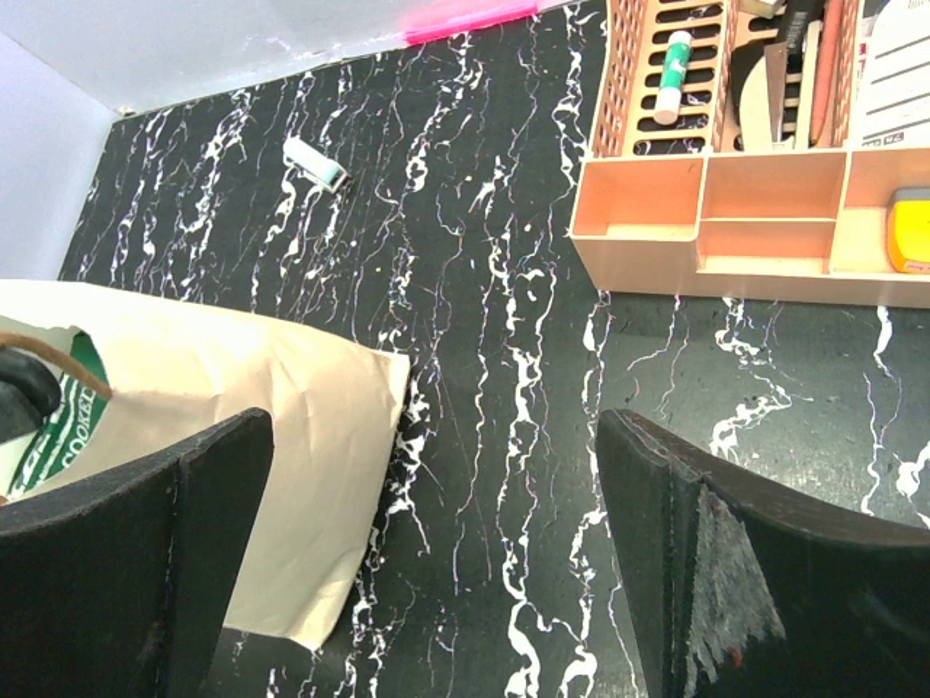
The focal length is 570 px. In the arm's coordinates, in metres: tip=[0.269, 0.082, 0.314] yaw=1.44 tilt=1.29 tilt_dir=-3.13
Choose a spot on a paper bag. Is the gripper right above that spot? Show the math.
Paper bag: pixel (185, 364)
Where the gripper would land: (626, 519)
Offset right in the picture ~ -0.169 m
Offset up in the picture ~ 0.061 m
Picture right, in the arm's axes = (cos(yaw), sin(yaw)) = (cos(1.44), sin(1.44)) = (0.130, 0.991)
Picture up, in the arm's axes = (-sin(yaw), cos(yaw)) = (-0.991, 0.130)
Move = offset right * picture right + offset up * picture up = -0.169 * (0.130, 0.991) + 0.061 * (-0.991, 0.130) = (-0.082, -0.160) m
Goal = tip + move = (0.269, 0.082) + (-0.082, -0.160) = (0.187, -0.078) m
Distance to move = sqrt((-0.082)**2 + (-0.160)**2) = 0.180 m
Lined up (within 0.02 m)? 0.180 >= 0.02, so no
